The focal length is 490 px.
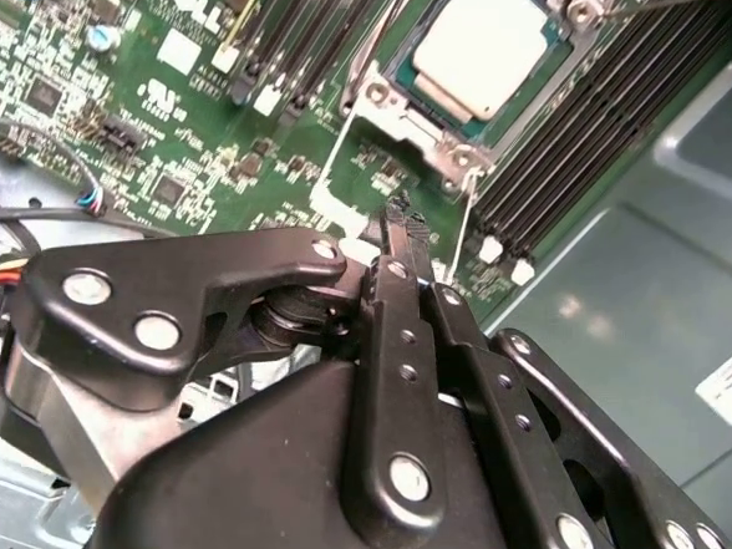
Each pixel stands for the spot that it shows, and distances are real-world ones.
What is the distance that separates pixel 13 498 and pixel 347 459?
7.00 inches

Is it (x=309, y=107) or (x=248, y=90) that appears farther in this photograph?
(x=309, y=107)

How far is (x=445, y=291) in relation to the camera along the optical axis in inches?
5.25

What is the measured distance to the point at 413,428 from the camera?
0.07 m

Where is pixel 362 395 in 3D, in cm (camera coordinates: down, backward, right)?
(1.9, -7.7, 0.0)

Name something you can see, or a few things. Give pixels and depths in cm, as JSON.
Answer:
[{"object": "green motherboard", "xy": [198, 156], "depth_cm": 20.7}, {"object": "cpu", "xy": [491, 42], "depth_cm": 18.8}]

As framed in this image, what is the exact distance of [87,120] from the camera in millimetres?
196

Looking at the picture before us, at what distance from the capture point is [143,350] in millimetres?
65

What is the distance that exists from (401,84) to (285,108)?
0.157ft

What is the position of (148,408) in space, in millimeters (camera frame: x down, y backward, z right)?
(19, -67, -30)

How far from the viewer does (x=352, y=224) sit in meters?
0.23

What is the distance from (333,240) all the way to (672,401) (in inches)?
4.76

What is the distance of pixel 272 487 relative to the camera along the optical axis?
60mm

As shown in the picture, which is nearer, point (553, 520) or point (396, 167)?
point (553, 520)

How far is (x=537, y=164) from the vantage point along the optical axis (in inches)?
8.61

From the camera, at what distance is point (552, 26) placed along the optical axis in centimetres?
19.0

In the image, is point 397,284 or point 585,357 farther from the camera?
point 585,357

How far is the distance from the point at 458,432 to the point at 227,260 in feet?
0.17
